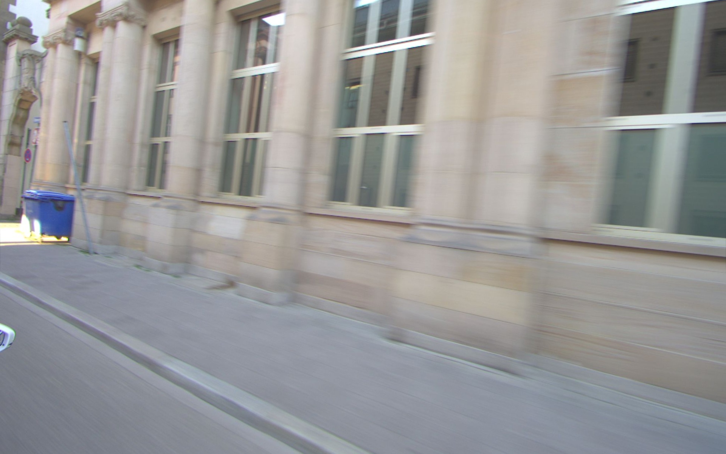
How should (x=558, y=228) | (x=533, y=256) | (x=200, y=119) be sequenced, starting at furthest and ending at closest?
(x=200, y=119)
(x=558, y=228)
(x=533, y=256)

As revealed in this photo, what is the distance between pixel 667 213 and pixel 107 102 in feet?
39.0

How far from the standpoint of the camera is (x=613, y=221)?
4.33 meters

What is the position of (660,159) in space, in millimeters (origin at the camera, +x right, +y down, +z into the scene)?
(3268, -828, 4131)

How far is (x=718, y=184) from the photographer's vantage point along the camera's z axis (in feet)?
42.2

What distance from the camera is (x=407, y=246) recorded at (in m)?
4.71

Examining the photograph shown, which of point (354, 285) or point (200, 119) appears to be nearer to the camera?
point (354, 285)

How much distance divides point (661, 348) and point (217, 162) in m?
7.91

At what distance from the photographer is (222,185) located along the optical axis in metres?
8.13

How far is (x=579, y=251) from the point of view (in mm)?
4171

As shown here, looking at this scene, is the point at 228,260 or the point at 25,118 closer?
the point at 228,260

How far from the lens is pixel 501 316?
4.08 m

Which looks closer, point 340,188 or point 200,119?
point 340,188

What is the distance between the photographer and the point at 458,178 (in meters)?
4.54

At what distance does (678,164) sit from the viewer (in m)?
4.02

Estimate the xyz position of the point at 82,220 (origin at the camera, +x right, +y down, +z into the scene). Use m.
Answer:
(-7.32, -0.43, 9.68)

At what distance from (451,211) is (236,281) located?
4380 mm

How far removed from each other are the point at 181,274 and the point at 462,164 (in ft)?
20.1

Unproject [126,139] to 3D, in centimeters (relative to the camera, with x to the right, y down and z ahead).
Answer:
(-603, -239, 944)

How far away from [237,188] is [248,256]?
2.04 m

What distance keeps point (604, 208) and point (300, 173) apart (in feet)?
14.4

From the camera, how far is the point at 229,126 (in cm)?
818

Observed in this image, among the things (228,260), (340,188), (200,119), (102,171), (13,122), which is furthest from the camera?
(13,122)
